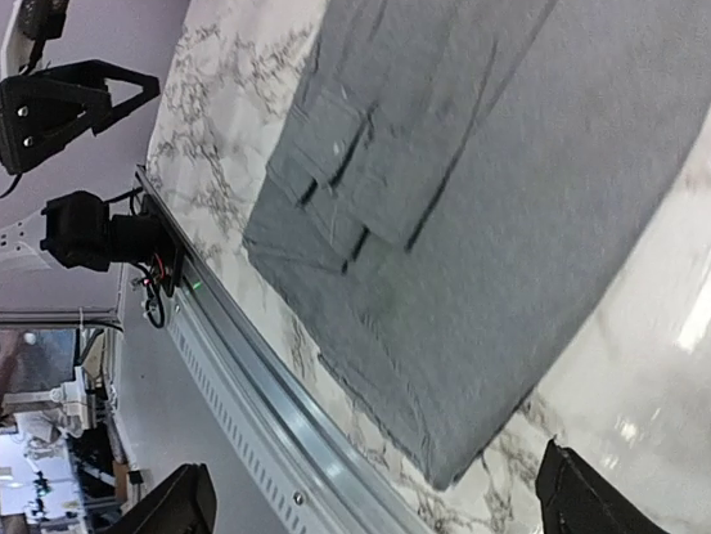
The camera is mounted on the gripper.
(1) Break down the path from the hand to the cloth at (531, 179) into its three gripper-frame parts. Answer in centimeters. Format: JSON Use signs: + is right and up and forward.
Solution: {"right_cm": 6.7, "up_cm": 4.6, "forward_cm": 10.1}
